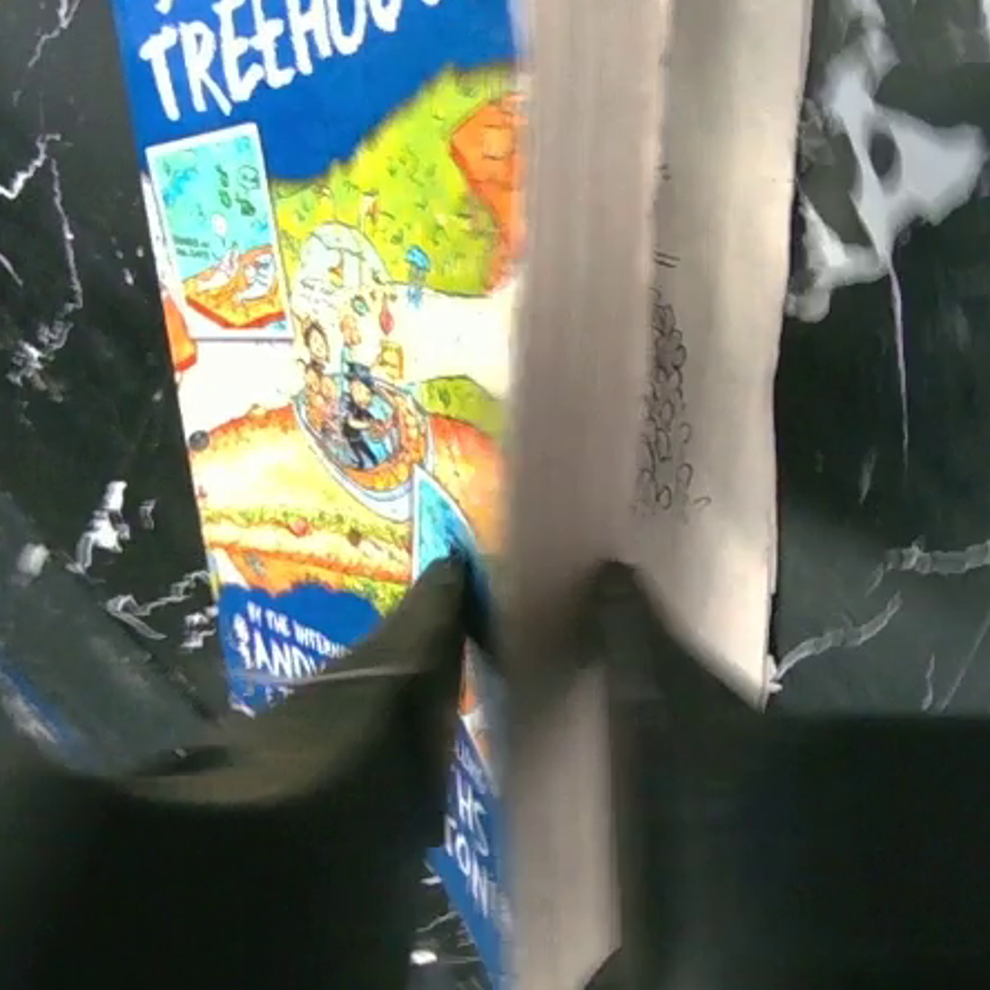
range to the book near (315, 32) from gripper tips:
3.6 in.
